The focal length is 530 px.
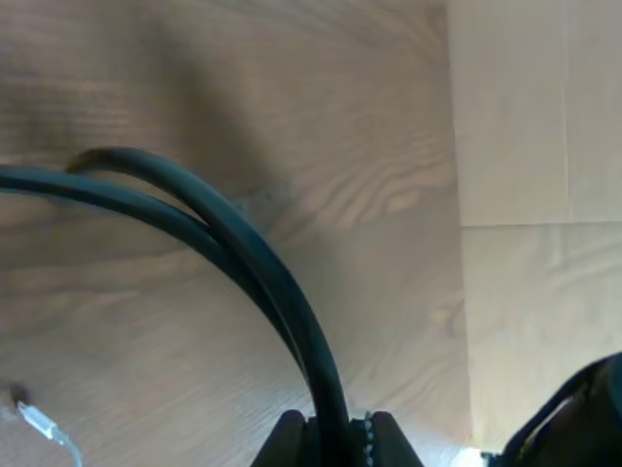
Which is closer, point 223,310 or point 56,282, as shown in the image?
point 56,282

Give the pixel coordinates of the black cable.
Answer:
(226, 238)

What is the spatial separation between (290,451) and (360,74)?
1.830ft

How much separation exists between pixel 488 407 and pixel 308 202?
607mm

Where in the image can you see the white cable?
(45,426)

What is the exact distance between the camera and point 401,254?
67.7 cm

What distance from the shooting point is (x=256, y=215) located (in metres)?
0.436

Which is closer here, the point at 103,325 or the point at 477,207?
the point at 103,325

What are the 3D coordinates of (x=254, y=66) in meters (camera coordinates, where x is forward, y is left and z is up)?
(0.438, 0.045, 0.135)

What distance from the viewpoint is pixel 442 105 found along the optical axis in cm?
81.4

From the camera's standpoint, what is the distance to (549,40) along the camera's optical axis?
76.7cm

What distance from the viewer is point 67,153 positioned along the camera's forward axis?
30.2cm

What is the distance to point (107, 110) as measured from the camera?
12.74 inches

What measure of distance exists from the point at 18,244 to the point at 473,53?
28.84 inches

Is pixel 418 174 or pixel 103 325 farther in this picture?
pixel 418 174

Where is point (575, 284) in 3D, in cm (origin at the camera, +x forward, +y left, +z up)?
(80.4, -41.3, -7.9)

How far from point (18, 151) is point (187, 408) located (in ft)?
0.648

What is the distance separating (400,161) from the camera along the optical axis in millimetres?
680

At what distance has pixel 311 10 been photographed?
50.9cm
